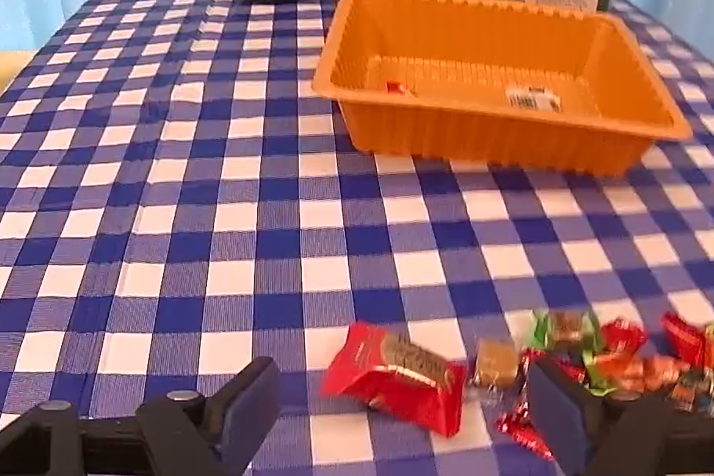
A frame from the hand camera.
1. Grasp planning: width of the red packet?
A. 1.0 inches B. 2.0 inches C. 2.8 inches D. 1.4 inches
D. 1.4 inches
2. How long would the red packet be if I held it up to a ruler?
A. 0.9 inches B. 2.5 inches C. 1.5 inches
B. 2.5 inches
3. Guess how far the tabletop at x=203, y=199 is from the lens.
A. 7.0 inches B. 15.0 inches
B. 15.0 inches
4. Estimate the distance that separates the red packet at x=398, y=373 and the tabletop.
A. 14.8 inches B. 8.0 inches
B. 8.0 inches
